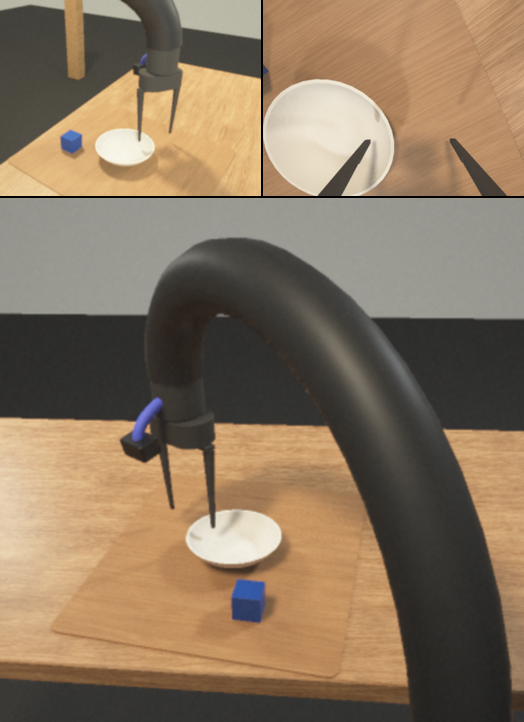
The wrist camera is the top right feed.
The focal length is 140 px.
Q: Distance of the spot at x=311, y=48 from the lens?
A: 14.9 cm
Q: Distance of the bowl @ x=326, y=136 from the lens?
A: 16.4 cm
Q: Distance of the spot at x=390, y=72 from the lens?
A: 14.4 cm
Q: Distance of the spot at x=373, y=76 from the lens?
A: 14.7 cm
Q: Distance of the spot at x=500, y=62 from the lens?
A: 12.9 cm
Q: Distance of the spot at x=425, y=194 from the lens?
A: 17.0 cm
